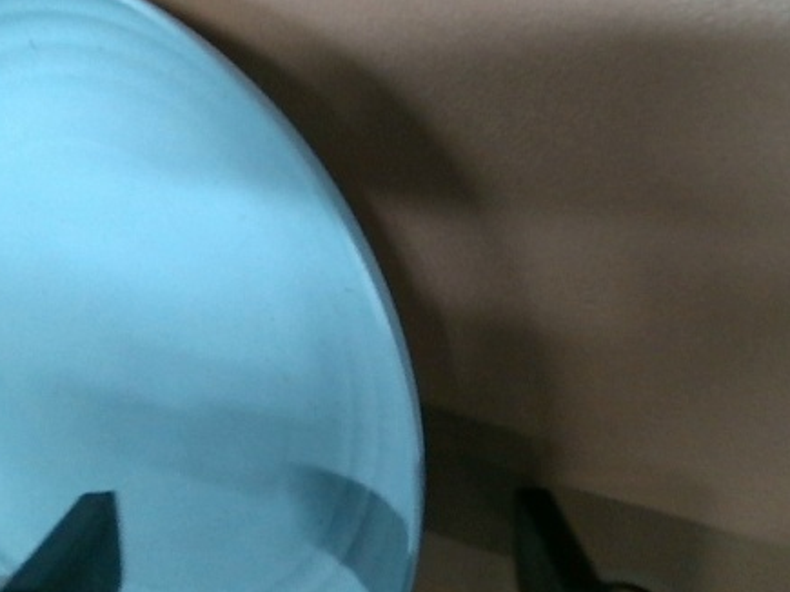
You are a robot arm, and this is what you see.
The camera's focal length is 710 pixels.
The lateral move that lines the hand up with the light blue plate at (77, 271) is 65 mm to the left.
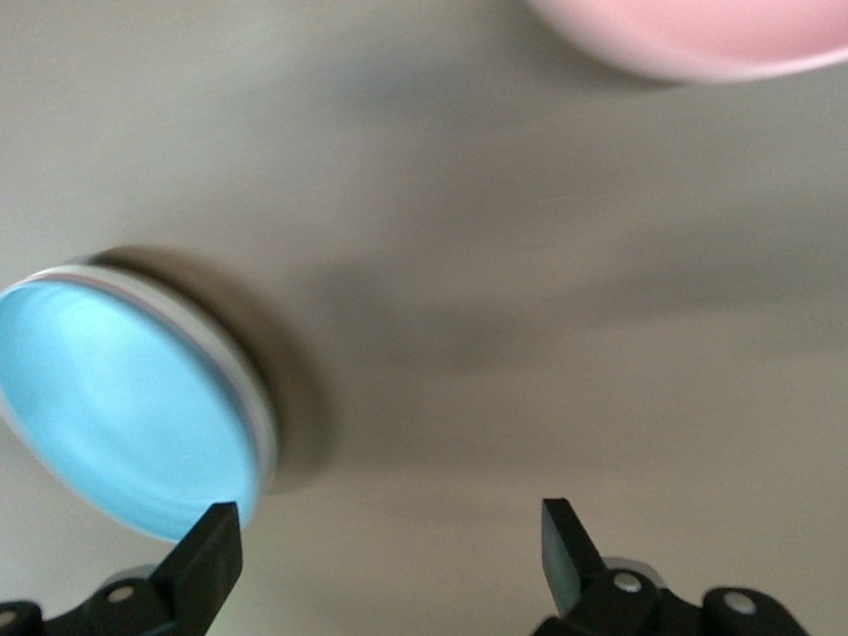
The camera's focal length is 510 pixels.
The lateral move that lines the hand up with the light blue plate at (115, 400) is 191 mm to the left.
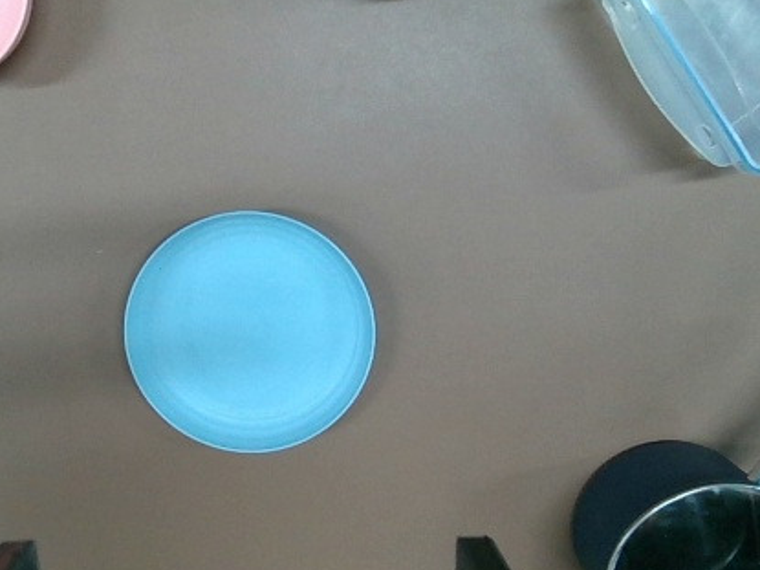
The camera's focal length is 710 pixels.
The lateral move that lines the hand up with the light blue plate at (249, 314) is 24 mm to the left.
